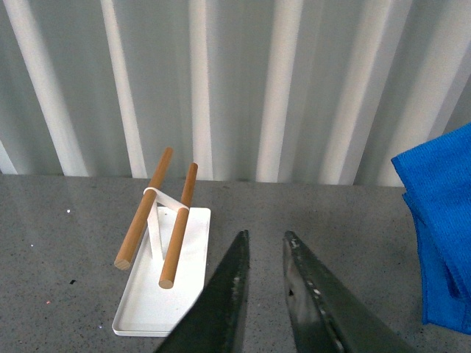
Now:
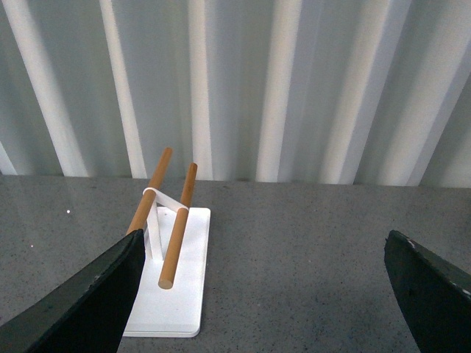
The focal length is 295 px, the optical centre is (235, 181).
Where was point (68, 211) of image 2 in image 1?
[68, 210]
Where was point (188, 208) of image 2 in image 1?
[188, 208]
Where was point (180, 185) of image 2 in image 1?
[181, 185]
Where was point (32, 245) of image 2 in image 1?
[31, 245]
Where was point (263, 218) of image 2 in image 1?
[263, 219]
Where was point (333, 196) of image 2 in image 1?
[333, 197]
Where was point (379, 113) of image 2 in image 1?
[379, 114]
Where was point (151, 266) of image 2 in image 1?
[151, 266]
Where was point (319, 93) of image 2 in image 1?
[319, 93]
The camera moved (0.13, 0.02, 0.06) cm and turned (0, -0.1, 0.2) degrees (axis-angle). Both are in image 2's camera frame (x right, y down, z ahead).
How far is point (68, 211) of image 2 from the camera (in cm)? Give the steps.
In image 1: (68, 210)
Lens distortion: small
With the camera's turn undone = (68, 210) rotated by (0, 0.1, -0.2) degrees = (69, 211)
Disparity in x = 69 - 68 = 1 px, too small to triangulate
Estimated depth ≈ 56.6 cm
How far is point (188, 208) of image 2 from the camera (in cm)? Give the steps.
In image 1: (188, 208)
Lens distortion: small
With the camera's turn undone = (188, 208) rotated by (0, 0.1, -0.2) degrees = (189, 208)
Disparity in x = 189 - 188 = 1 px, too small to triangulate
Estimated depth ≈ 40.4 cm
